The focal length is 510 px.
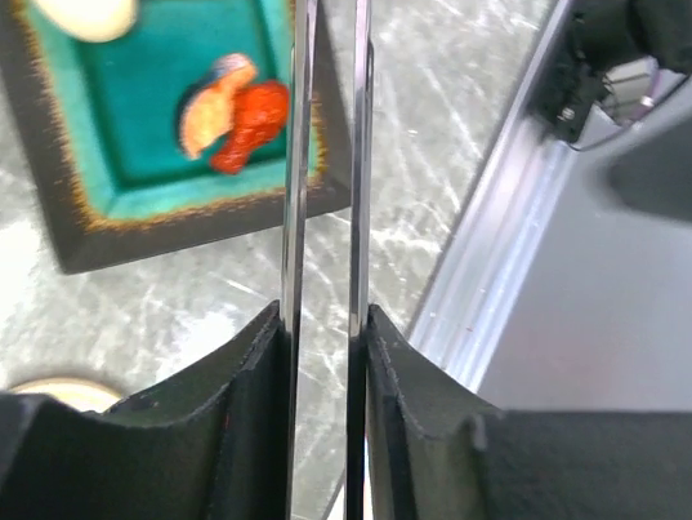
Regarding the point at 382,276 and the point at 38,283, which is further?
the point at 382,276

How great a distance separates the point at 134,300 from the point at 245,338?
0.837 ft

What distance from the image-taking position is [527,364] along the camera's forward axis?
19.19 inches

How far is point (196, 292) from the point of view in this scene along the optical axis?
35.4cm

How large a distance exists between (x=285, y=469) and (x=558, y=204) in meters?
0.443

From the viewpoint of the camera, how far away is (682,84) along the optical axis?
1.766ft

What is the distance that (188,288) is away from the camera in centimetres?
35.1

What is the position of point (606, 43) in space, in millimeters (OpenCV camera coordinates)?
(232, -193, 442)

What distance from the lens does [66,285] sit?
319mm

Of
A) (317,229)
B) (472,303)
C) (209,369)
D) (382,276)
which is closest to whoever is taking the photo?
(209,369)

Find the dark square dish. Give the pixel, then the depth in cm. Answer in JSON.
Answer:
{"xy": [58, 217], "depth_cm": 29.6}

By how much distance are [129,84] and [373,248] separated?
21.1cm

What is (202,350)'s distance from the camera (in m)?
0.359

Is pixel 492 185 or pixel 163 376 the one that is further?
pixel 492 185

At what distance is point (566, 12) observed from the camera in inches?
18.49

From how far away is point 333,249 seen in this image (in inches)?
15.57

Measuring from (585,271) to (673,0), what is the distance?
0.251 metres

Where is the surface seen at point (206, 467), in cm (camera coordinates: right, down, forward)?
(-1.8, 2.6, 6.4)
